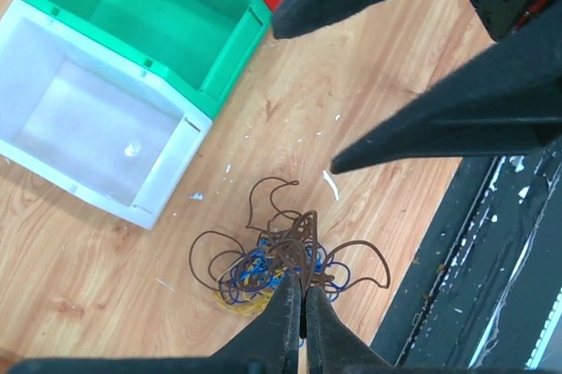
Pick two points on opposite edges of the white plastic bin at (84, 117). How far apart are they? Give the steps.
Physical span ≈ 11.9 cm
Edges: (44, 177), (113, 52)
Apparent span = sqrt((113 - 44)^2 + (177 - 52)^2) = 143 px
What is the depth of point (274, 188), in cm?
43.2
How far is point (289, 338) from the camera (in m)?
0.09
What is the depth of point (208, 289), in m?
0.42
